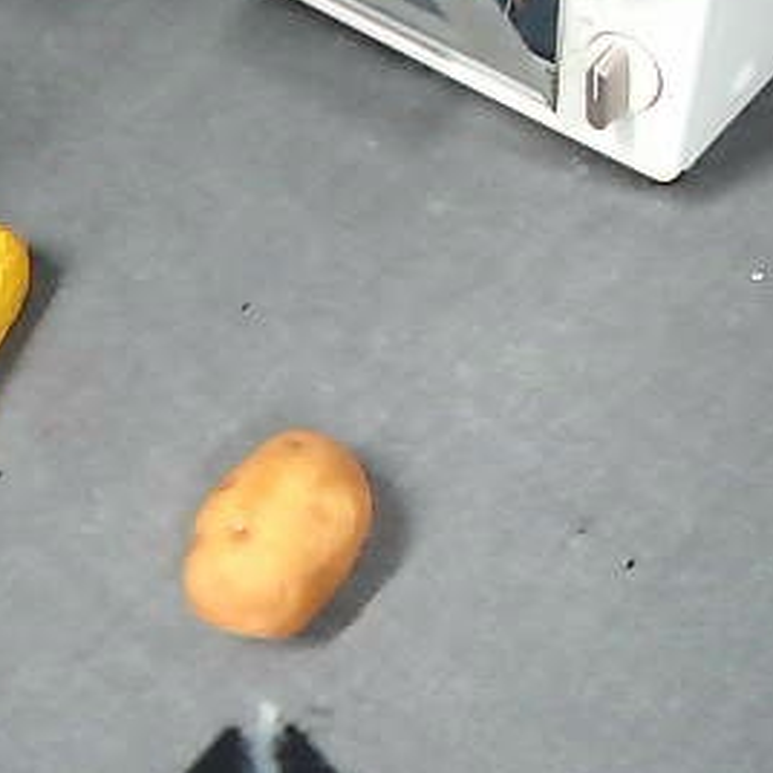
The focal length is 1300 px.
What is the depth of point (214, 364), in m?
0.593
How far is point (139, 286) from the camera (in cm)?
61.9
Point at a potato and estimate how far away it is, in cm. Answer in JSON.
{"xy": [284, 526], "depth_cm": 49.0}
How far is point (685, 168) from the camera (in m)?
0.577
